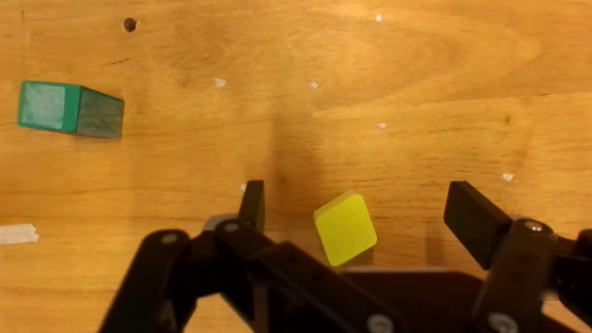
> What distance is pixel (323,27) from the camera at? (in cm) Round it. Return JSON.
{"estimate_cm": 22}
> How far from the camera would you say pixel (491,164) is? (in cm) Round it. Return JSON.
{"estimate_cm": 21}
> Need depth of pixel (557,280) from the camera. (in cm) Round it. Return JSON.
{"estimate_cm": 12}
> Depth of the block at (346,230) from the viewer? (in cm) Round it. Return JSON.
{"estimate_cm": 19}
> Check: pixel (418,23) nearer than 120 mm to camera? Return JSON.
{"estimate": false}
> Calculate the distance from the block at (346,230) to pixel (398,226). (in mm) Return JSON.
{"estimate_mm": 41}
